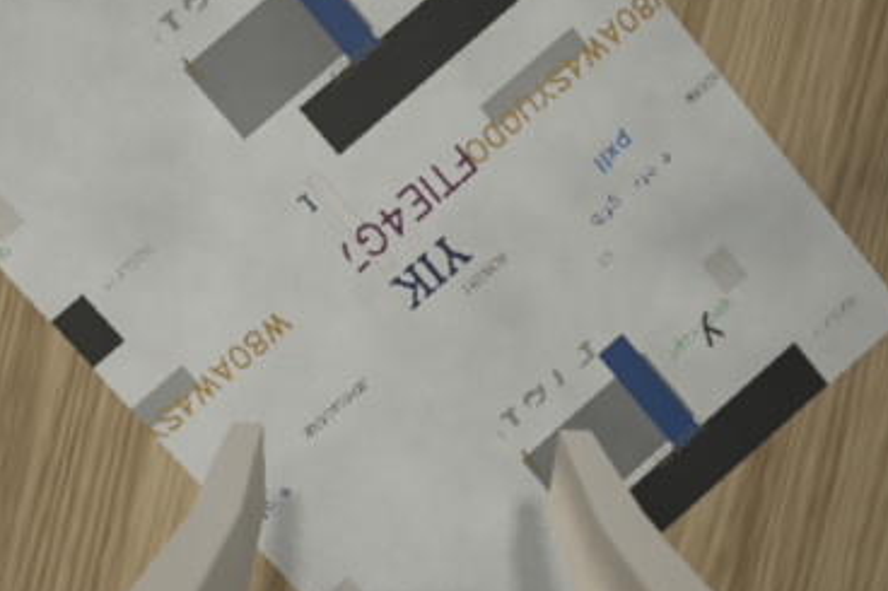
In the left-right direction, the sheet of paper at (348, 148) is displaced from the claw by 1.5 centimeters left.
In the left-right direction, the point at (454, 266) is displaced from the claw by 1.8 centimeters right.
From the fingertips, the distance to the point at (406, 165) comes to 10.6 centimeters.
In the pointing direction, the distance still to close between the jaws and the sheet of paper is 9.6 centimeters.
